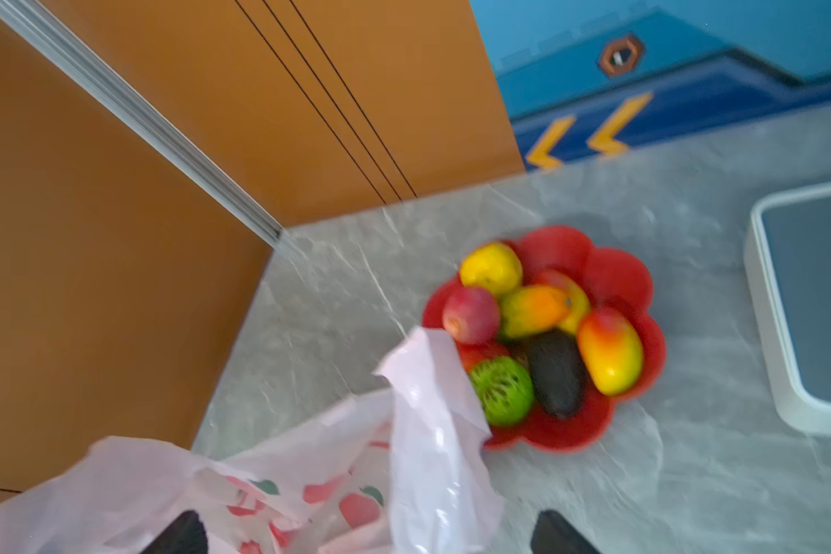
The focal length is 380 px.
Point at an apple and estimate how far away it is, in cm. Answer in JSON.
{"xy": [471, 315], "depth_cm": 39.7}
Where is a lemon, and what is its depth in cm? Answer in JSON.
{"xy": [491, 267], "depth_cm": 43.0}
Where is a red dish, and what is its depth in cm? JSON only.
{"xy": [610, 274], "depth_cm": 40.0}
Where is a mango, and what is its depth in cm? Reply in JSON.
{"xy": [609, 349], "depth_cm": 34.3}
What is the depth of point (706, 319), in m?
0.37
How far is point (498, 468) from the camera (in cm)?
41.1
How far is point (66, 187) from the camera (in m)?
0.64
